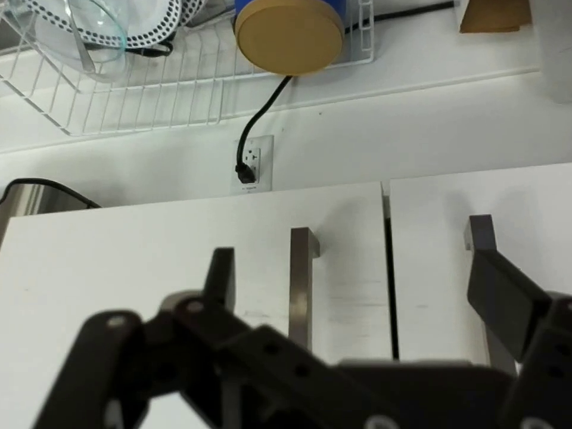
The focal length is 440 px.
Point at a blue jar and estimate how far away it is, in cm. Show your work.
Position in the image: (289, 36)
Edge pixels: (236, 38), (343, 38)
Span in pixels = 343 - 236 = 107 px
Real span ≈ 15.0 cm
Depth = focal length × real span / span in pixels = 440 × 15.0 / 107 = 61.7 cm
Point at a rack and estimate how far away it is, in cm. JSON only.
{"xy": [148, 84], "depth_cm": 87.2}
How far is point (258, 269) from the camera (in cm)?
32.1
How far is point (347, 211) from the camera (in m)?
0.321
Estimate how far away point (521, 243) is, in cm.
27.7
